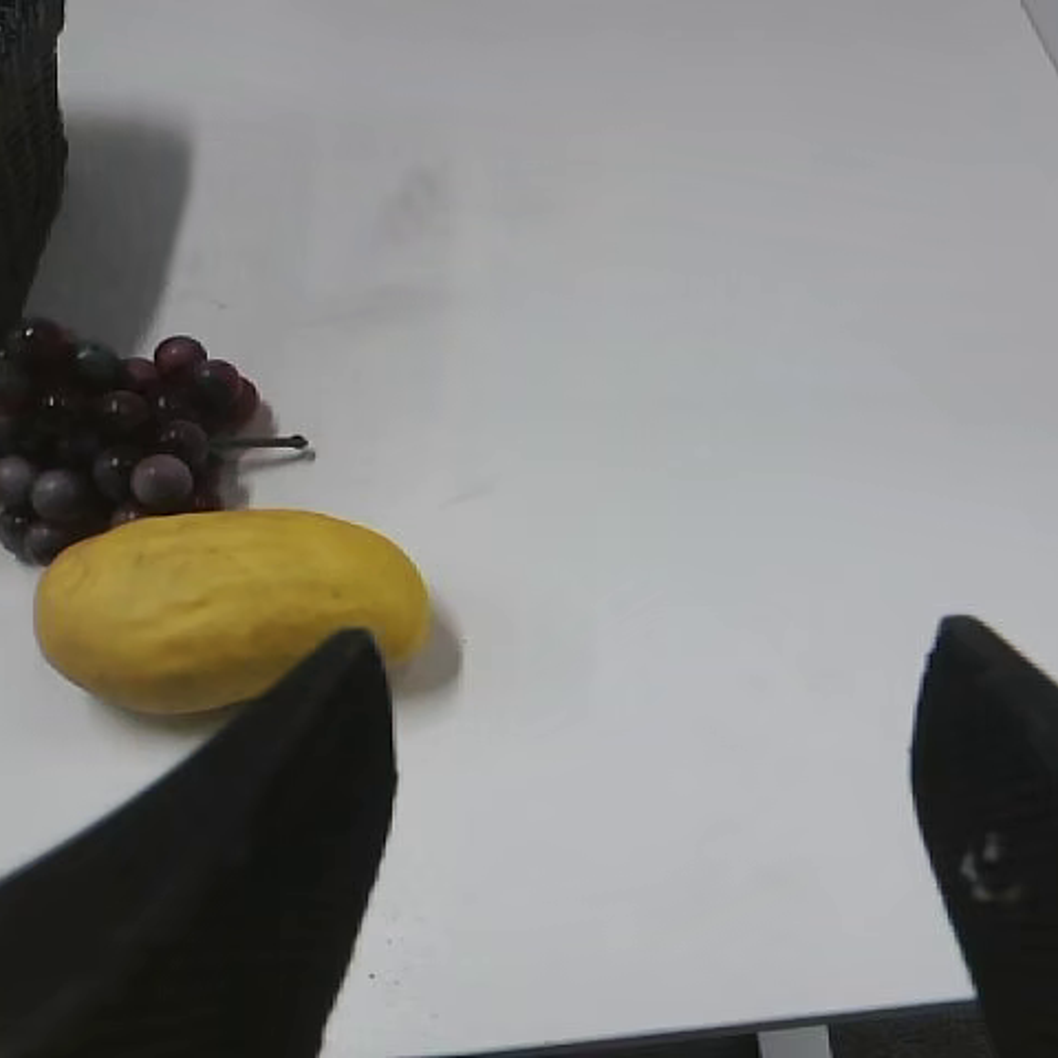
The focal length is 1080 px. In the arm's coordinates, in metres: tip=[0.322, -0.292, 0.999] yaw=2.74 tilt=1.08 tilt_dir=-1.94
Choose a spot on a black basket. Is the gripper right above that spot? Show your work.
Black basket: pixel (14, 137)
Spot straight below the gripper: below the picture
Gap right in the picture ≈ -0.263 m
Gap up in the picture ≈ 0.330 m
Picture right, in the arm's axes = (cos(yaw), sin(yaw)) = (cos(2.74), sin(2.74)) = (-0.920, 0.391)
Picture up, in the arm's axes = (-sin(yaw), cos(yaw)) = (-0.391, -0.920)
Move = gap right * picture right + gap up * picture up = -0.263 * (-0.920, 0.391) + 0.330 * (-0.391, -0.920) = (0.113, -0.406) m
Goal = tip + move = (0.322, -0.292) + (0.113, -0.406) = (0.435, -0.698) m
Length of the move = sqrt(0.113^2 + (-0.406)^2) = 0.421 m
Lined up (within 0.02 m)? 0.421 >= 0.02, so no
